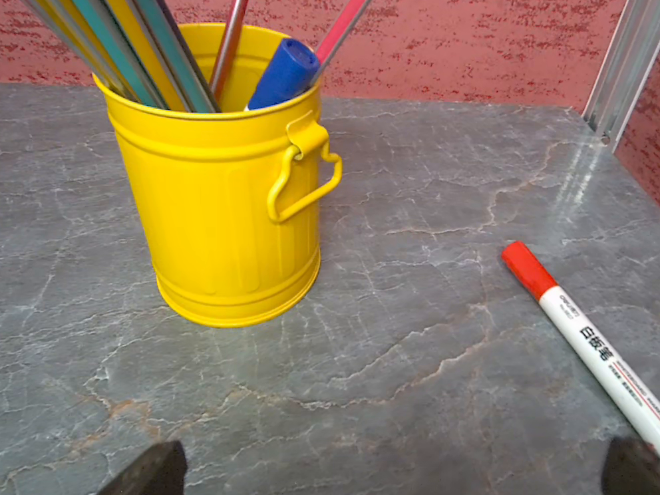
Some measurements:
If the camera wanted to lean toward the yellow cup, which way would it lean, left or right?
=> left
In a sideways sweep starting at the far right edge of the camera view, does the gripper line up with the yellow cup after or before its current spot?
=> after
